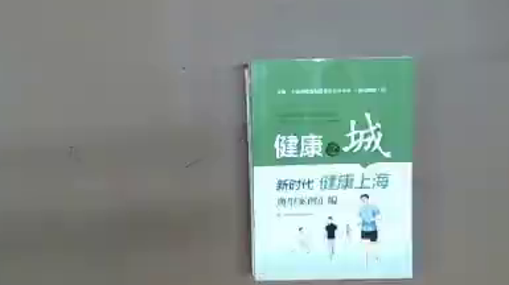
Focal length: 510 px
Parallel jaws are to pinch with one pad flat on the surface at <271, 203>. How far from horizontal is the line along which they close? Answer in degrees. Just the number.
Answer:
89
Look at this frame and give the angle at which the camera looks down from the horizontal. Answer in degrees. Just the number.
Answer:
84
